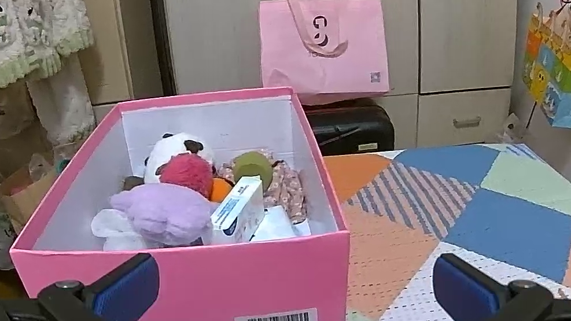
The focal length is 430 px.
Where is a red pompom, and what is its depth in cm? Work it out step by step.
Pixel: (185, 169)
Endpoints: (165, 163), (212, 180)
Apparent span = √((212 - 165)² + (180 - 163)²) = 50 px
Real span ≈ 4.8 cm
Depth = focal length × real span / apparent span = 430 × 4.8 / 50 = 41.3 cm
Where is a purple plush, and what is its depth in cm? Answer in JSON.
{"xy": [169, 213], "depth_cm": 29.9}
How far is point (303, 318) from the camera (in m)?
0.252
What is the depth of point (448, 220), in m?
0.422
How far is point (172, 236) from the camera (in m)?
0.295
